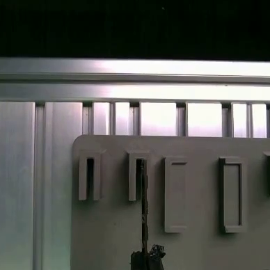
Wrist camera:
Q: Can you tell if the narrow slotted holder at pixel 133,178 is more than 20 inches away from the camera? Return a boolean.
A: false
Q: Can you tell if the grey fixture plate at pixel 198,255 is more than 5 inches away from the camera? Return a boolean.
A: true
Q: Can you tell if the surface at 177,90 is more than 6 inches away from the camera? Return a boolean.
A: true
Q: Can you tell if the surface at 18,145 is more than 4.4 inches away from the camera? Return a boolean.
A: true
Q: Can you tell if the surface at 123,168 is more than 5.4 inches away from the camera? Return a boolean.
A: true
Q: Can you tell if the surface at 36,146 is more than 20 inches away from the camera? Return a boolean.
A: false
